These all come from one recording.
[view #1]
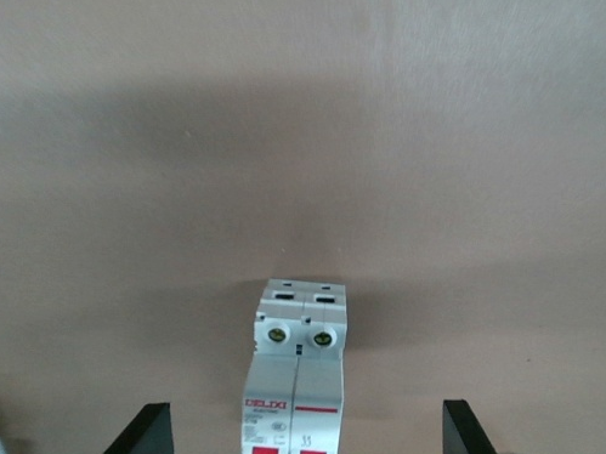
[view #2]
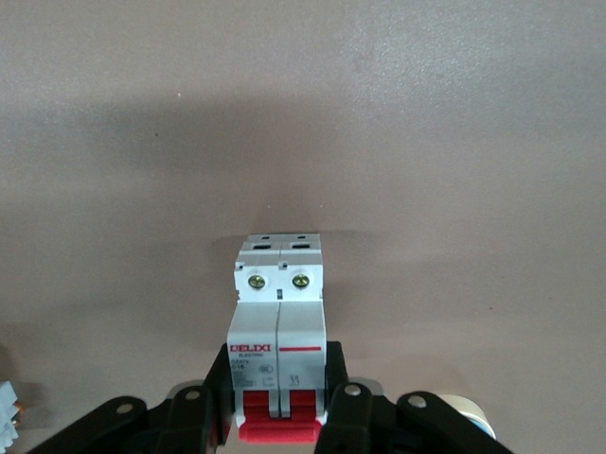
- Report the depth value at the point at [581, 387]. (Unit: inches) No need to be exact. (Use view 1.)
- 9 in
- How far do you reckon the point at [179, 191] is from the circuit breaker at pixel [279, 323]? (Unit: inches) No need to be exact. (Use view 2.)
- 3 in
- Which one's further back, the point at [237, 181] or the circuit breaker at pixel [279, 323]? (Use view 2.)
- the point at [237, 181]
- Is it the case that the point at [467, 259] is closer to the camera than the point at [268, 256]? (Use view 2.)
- no
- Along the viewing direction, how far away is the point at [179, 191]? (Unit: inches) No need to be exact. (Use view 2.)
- 7 in
